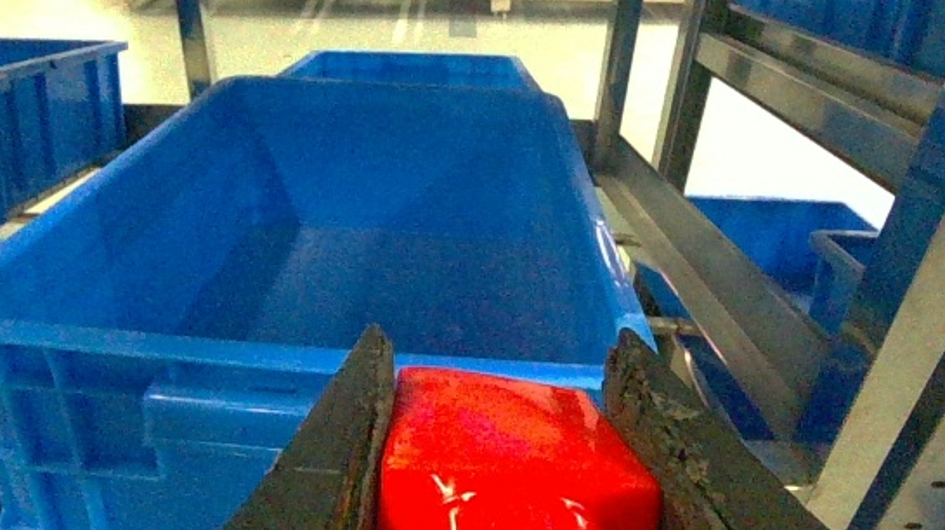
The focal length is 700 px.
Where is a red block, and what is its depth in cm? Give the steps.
Position in the image: (512, 480)
Edge pixels: (380, 480), (654, 480)
Apparent size = 654 - 380 = 274 px
Actual size ≈ 3.0 cm
Distance = focal length × actual size / apparent size = 700 × 3.0 / 274 = 7.7 cm
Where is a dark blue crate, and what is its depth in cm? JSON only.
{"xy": [300, 229], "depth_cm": 73.9}
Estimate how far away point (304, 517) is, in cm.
6.4
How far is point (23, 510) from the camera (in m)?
0.345
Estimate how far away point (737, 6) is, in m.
0.979
